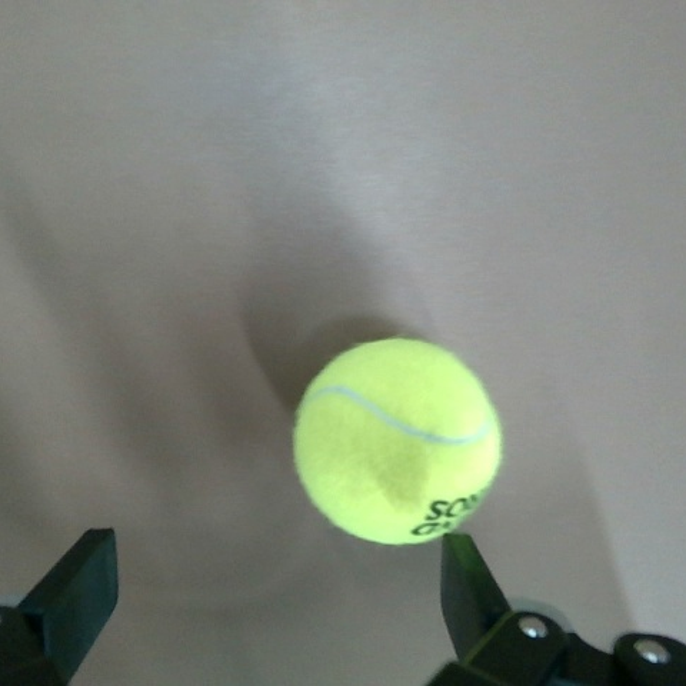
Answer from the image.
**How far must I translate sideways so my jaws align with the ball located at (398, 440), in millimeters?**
33 mm right to line up with the ball located at (398, 440).

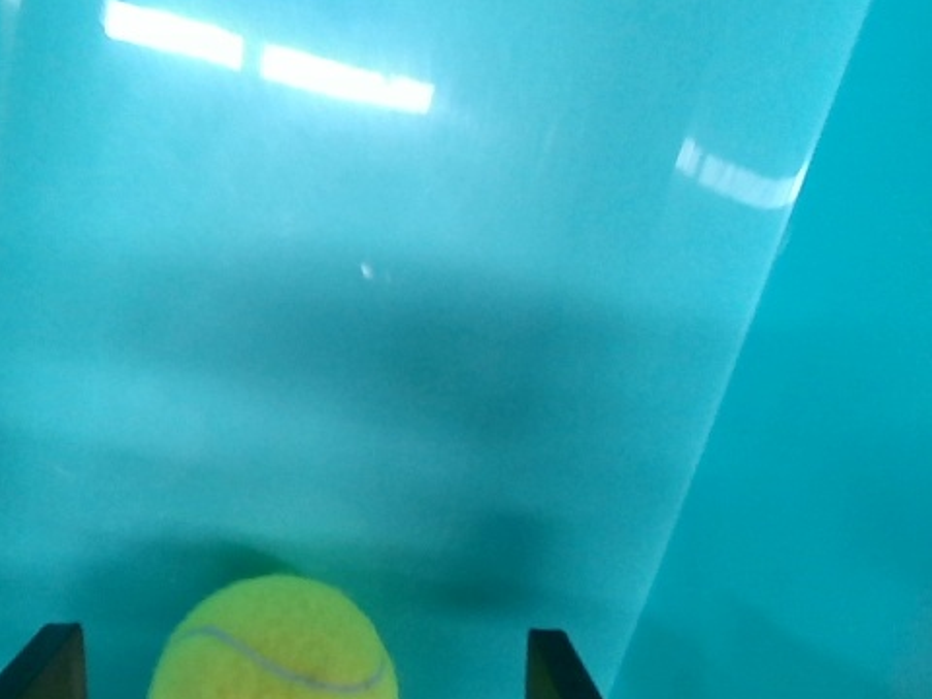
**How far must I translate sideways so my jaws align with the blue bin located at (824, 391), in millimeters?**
131 mm right to line up with the blue bin located at (824, 391).

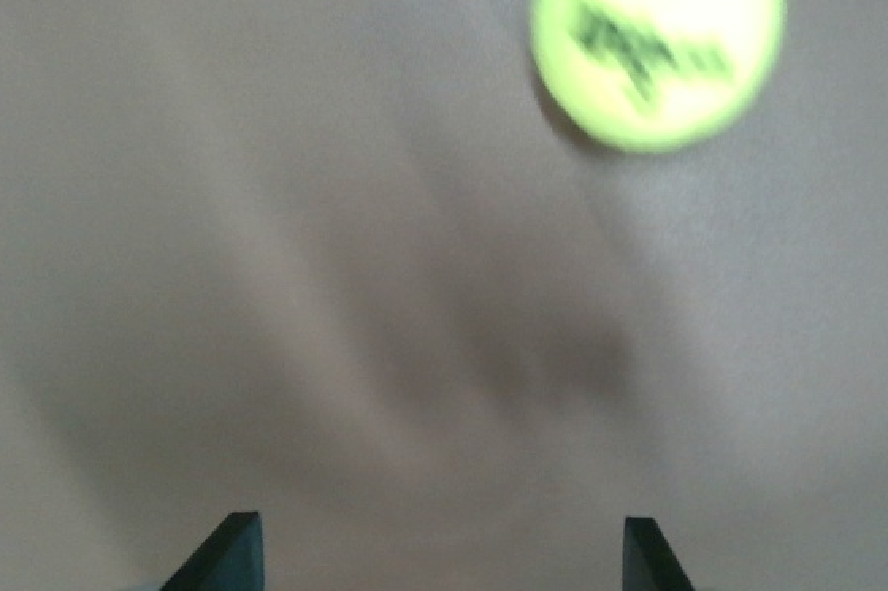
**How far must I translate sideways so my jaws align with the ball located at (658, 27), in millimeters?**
60 mm right to line up with the ball located at (658, 27).

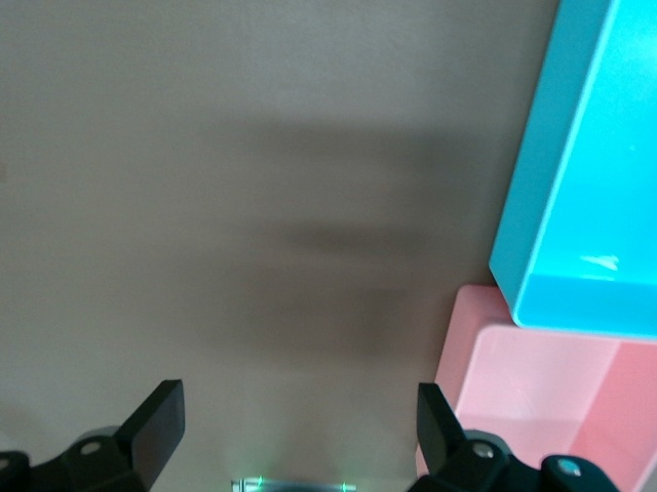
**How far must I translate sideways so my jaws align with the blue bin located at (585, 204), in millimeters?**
288 mm right to line up with the blue bin located at (585, 204).

